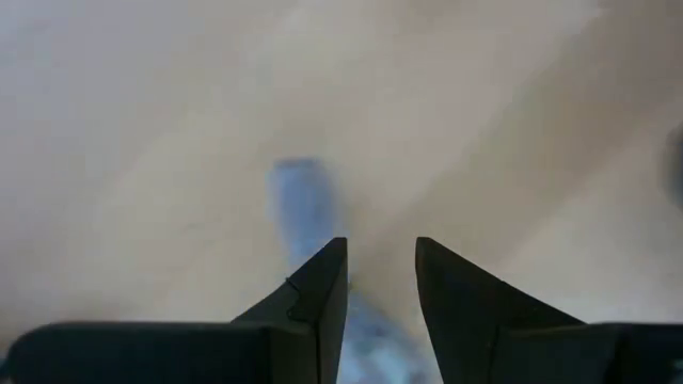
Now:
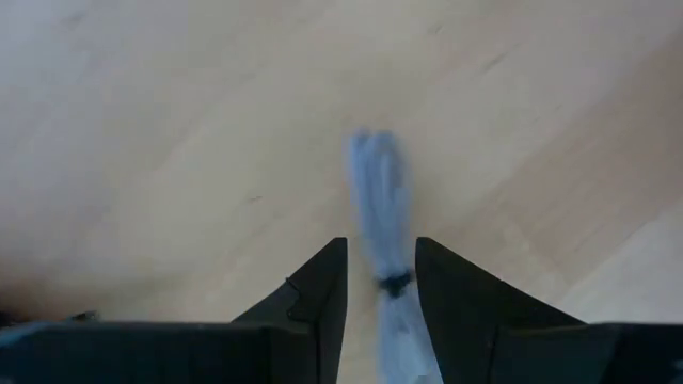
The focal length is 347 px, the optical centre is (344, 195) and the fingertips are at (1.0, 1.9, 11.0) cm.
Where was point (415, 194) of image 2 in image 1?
[342, 213]
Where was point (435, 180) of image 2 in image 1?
[360, 199]
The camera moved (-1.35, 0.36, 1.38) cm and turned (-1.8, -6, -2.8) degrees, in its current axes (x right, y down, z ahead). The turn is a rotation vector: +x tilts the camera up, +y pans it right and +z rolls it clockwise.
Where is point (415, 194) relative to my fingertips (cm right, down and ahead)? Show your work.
In image 1: (342, 213)
Lens distortion: small
Without the rotation = (342, 213) rotated by (1.8, 6, 2.8) degrees = (378, 203)
Parallax in x = 378 - 415 = -37 px
Pixels from centre = 378 - 344 = 34 px
Depth = (focal length · move right - pixels from centre · move ahead) / parallax = (347 · (-1.35) - 34 · 1.38) / (-37) = (-468.45 - 46.92) / (-37) = -515.37 / (-37) = 13.9 cm
Right of the camera = (x - centre x) · depth / focal length = (415 - 344) · 13.9 / 347 = 2.8 cm
Down from the camera = (y - centre y) · depth / focal length = (194 - 195) · 13.9 / 347 = 0.0 cm
From the fingertips = (right, down, depth) - fingertips = (2.8, 0.0, 13.9) - (1.0, 1.9, 11.0) = (1.8, -1.9, 2.9) cm
Between the fingers? no
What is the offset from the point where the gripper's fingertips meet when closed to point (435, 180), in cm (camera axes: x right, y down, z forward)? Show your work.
In image 1: (360, 199)
Lens distortion: small
Without the rotation = (360, 199) rotated by (1.8, 6, 2.8) degrees = (397, 190)
Parallax in x = 397 - 435 = -38 px
Pixels from centre = 397 - 344 = 53 px
Depth = (focal length · move right - pixels from centre · move ahead) / parallax = (347 · (-1.35) - 53 · 1.38) / (-38) = (-468.45 - 73.14) / (-38) = -541.59 / (-38) = 14.3 cm
Right of the camera = (x - centre x) · depth / focal length = (435 - 344) · 14.3 / 347 = 3.8 cm
Down from the camera = (y - centre y) · depth / focal length = (180 - 195) · 14.3 / 347 = -0.6 cm
From the fingertips = (right, down, depth) - fingertips = (3.8, -0.6, 14.3) - (1.0, 1.9, 11.0) = (2.8, -2.5, 3.3) cm
Between the fingers? no
